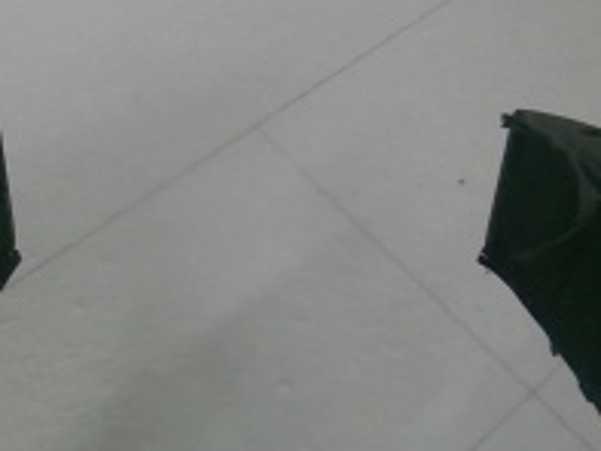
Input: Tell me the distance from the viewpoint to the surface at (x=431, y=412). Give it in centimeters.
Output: Somewhere near 14.5 centimeters.
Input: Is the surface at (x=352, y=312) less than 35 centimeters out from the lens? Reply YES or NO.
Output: YES.
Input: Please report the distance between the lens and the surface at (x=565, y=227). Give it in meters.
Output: About 0.094 meters from the camera.
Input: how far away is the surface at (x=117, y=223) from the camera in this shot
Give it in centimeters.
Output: About 16.1 centimeters from the camera.
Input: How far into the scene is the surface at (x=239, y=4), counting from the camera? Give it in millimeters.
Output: It's 202 millimeters away.
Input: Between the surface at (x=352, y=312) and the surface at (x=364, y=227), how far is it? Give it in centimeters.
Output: Looks like 2.3 centimeters.
